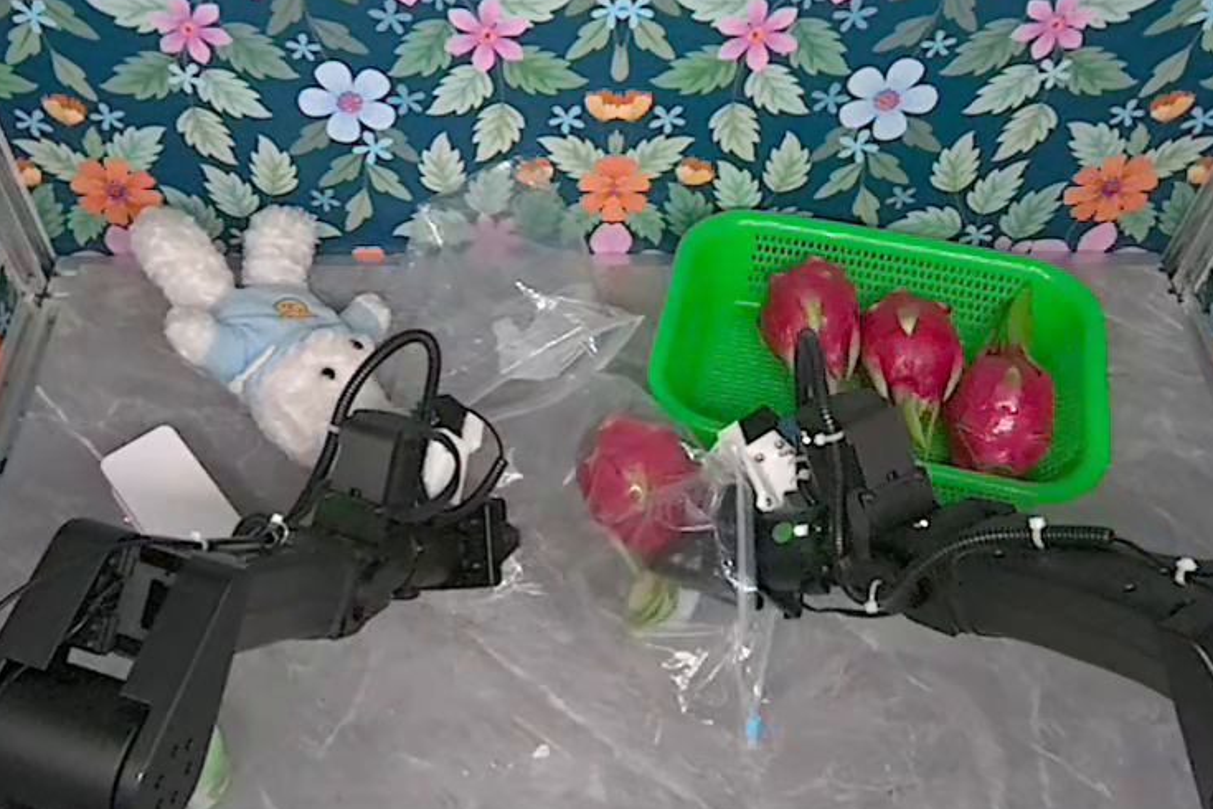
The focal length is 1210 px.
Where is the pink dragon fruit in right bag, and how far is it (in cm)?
(913, 344), 104.5 cm
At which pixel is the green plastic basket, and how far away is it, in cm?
(712, 355), 114.0 cm
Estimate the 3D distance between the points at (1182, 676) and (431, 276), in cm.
81.2
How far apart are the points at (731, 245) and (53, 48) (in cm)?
63.2
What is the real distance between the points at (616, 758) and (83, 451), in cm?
54.7
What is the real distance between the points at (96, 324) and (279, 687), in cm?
44.4
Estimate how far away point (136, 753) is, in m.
0.503
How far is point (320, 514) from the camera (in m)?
0.808
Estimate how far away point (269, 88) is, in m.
1.097
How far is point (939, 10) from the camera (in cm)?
104.9
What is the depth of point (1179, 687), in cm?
50.9
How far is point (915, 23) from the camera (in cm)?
105.5
